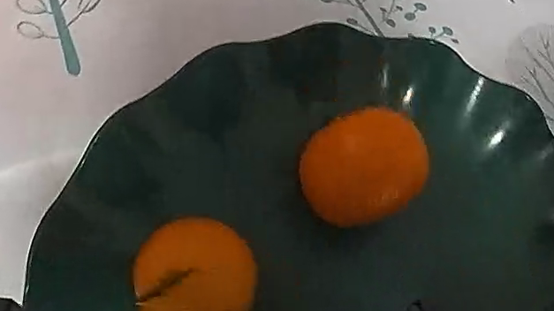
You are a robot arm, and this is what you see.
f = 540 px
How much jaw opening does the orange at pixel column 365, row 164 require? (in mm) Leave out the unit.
47

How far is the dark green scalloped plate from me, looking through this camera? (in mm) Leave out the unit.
197

